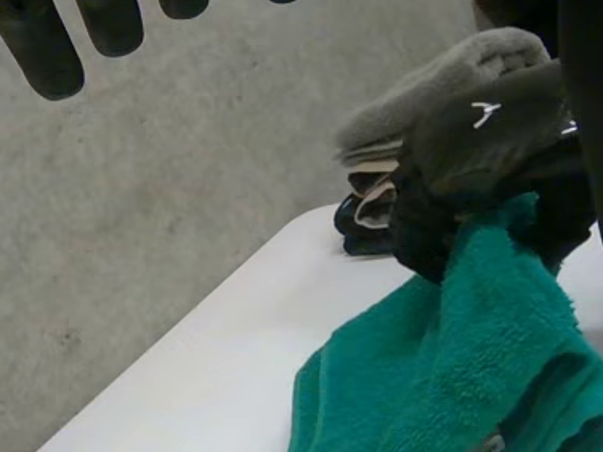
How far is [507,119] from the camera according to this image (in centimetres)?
31.5

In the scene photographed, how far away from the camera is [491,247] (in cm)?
30.2

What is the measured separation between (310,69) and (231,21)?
0.186 metres

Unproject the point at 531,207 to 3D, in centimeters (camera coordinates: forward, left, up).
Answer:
(31.6, -11.5, 0.9)

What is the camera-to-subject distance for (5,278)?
67.4 centimetres

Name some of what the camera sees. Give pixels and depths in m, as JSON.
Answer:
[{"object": "towel", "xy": [445, 431], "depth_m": 0.288}]

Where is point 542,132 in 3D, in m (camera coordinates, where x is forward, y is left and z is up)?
(0.300, -0.115, 0.045)

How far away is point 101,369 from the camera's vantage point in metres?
0.742

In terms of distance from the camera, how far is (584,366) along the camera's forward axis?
0.276 meters

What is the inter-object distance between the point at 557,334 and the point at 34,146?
0.627m

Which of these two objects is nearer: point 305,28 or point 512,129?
point 512,129

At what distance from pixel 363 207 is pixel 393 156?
0.209 ft

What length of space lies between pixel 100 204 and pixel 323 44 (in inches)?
22.53

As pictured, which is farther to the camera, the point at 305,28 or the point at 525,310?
the point at 305,28

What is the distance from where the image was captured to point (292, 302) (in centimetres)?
70.8

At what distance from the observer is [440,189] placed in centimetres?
31.7

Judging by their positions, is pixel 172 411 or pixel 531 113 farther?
pixel 172 411

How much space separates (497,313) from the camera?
28.2cm
